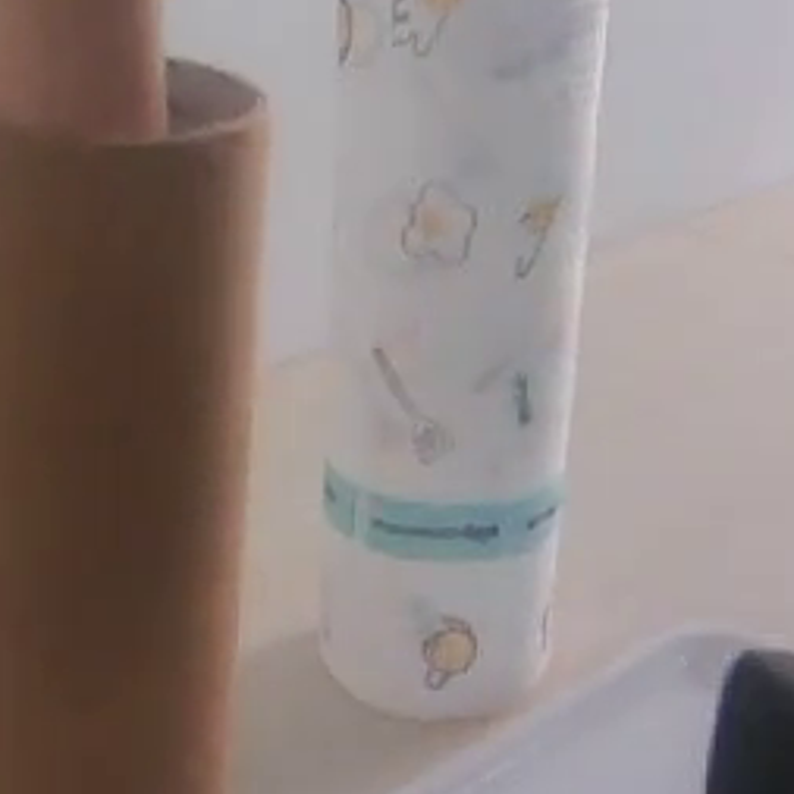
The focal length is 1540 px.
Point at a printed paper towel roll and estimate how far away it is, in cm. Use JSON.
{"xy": [466, 26], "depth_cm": 43.4}
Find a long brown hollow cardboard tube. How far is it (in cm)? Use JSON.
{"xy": [76, 271], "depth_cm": 19.2}
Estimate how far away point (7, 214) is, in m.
0.191
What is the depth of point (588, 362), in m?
0.794
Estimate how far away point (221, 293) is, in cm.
20.5
